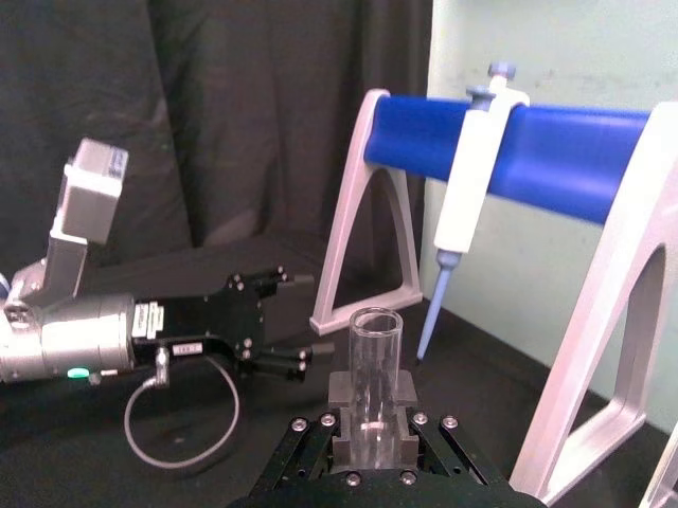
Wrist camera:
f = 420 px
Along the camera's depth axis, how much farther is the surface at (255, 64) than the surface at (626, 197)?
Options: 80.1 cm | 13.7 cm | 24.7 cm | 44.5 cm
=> 44.5 cm
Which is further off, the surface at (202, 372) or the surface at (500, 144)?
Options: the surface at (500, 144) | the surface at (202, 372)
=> the surface at (202, 372)
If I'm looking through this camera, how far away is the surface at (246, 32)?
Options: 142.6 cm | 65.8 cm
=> 65.8 cm
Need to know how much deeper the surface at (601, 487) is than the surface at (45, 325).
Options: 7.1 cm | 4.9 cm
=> 4.9 cm
